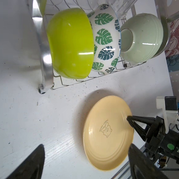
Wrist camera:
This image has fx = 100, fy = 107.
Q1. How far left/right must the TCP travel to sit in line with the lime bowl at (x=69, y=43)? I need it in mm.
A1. Left 20 mm

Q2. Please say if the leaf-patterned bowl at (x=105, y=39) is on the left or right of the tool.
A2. Right

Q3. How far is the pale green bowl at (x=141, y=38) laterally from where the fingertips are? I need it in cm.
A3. Right 12.9 cm

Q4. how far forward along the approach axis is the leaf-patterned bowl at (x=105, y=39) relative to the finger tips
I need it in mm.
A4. 118 mm

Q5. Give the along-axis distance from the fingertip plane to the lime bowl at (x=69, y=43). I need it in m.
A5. 0.090 m

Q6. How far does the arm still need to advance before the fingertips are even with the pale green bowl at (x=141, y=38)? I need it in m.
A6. 0.194 m

